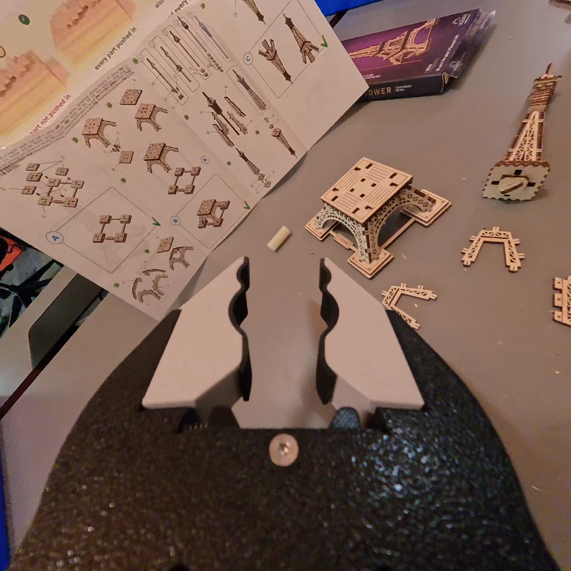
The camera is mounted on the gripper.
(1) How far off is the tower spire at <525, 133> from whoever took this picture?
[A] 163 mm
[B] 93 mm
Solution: [A]
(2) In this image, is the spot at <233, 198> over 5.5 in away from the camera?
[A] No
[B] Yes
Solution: [B]
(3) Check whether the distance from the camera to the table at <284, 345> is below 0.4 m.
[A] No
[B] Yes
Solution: [B]
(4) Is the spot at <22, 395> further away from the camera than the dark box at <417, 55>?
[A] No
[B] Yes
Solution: [B]
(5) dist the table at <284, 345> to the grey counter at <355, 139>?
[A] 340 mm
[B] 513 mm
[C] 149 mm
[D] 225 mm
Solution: [D]
